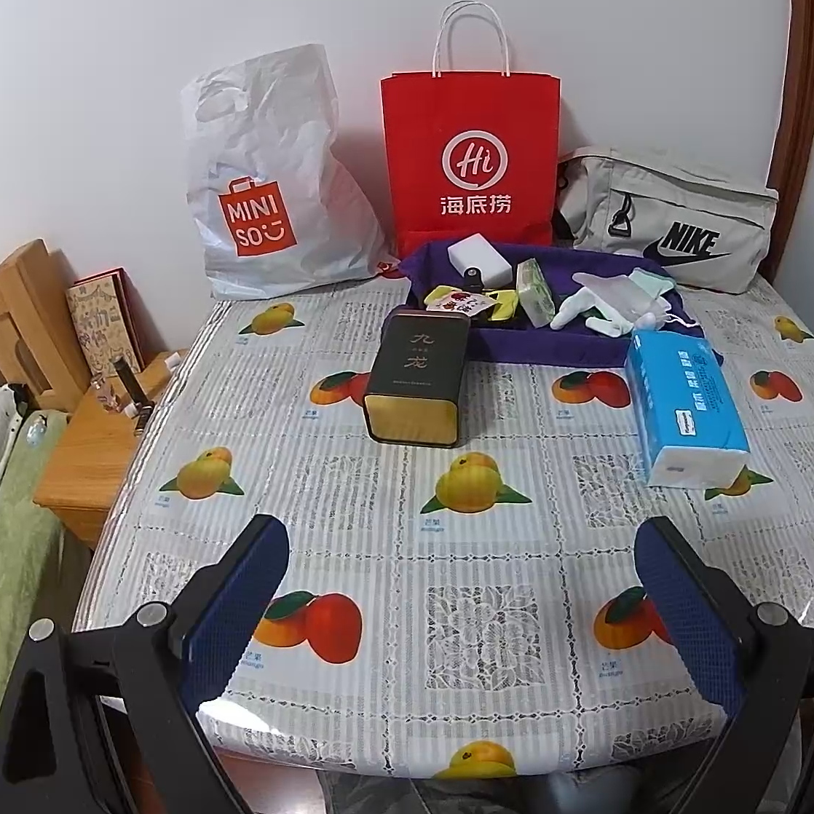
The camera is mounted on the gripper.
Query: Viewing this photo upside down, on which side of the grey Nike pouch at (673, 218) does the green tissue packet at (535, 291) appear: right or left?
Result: Right.
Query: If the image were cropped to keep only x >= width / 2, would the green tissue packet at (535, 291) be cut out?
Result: No.
